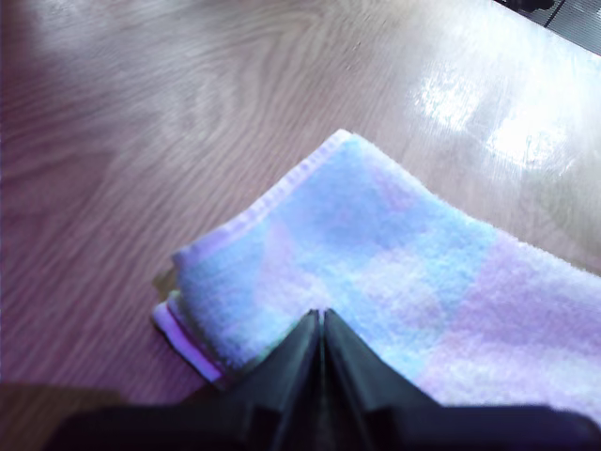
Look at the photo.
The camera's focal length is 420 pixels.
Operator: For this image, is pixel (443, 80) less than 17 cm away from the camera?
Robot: no
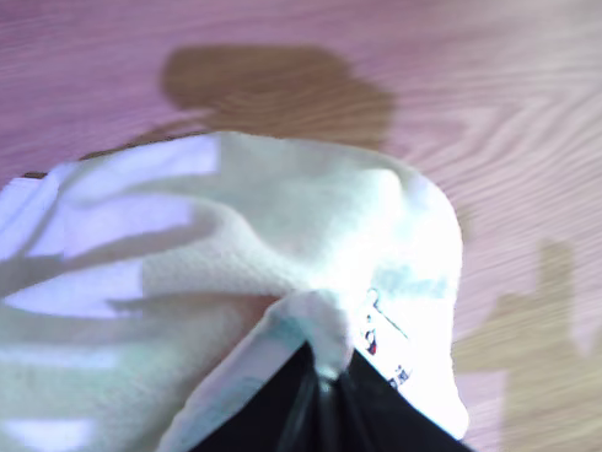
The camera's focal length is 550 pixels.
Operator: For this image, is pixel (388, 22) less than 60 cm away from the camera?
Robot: yes
